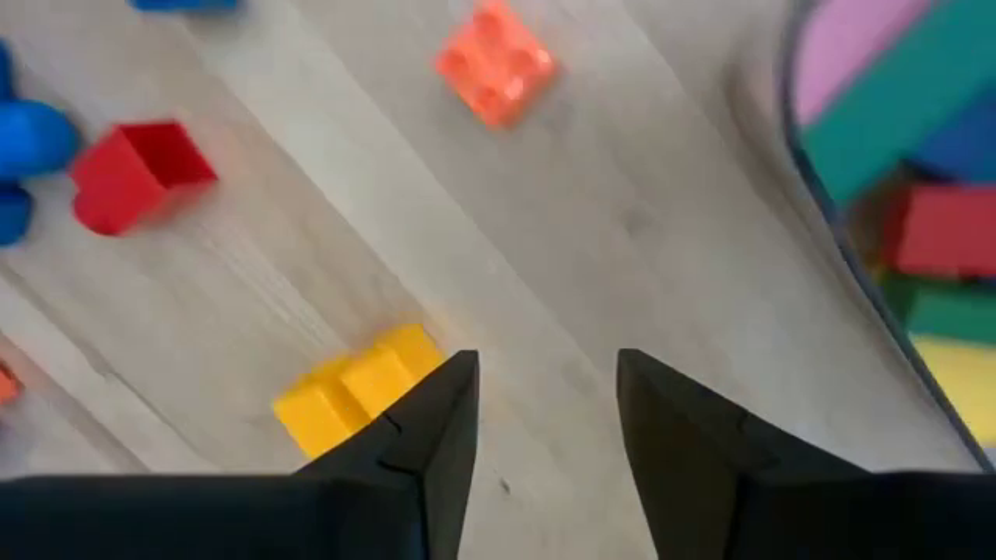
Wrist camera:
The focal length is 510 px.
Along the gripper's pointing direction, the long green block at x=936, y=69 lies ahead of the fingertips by 2 inches.
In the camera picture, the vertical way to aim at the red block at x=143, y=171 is up.
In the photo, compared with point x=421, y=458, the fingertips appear higher.
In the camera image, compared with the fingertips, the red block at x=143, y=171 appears higher.
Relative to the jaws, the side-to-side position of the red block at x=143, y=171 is 6 inches to the left.
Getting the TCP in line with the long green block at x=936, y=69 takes 4 inches to the right and 2 inches up.
